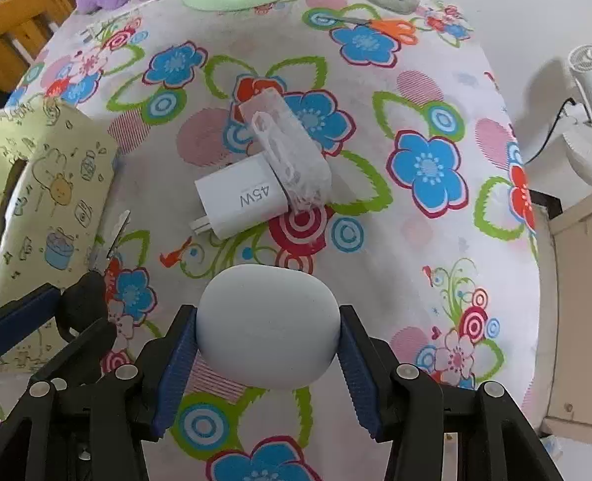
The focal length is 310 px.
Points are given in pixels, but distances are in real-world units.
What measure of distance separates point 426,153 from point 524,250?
5.24 inches

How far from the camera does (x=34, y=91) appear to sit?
285mm

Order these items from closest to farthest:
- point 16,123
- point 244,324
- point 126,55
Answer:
point 244,324
point 16,123
point 126,55

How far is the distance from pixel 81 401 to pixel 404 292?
211 mm

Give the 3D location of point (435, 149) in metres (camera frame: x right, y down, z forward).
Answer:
(0.132, -0.083, 0.254)

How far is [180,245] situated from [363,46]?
290mm

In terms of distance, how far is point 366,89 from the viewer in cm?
27.2

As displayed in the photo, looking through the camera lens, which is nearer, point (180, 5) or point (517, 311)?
point (517, 311)

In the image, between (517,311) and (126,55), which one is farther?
(126,55)

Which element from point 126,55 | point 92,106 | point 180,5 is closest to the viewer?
point 92,106

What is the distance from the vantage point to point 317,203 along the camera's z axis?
22.1cm

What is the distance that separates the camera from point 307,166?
192 millimetres

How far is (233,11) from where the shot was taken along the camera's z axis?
315mm

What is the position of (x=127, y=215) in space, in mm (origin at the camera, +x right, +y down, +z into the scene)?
(-142, -21, 230)

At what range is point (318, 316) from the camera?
10.6cm

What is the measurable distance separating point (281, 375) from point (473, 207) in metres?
0.226

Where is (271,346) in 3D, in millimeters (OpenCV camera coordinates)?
(-8, 37, 103)

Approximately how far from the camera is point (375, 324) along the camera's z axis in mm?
211

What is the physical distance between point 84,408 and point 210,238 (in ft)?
0.577

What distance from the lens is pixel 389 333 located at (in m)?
0.209

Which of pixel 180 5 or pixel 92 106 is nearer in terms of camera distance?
pixel 92 106

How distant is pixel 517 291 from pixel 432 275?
95 millimetres

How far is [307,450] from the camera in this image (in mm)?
183
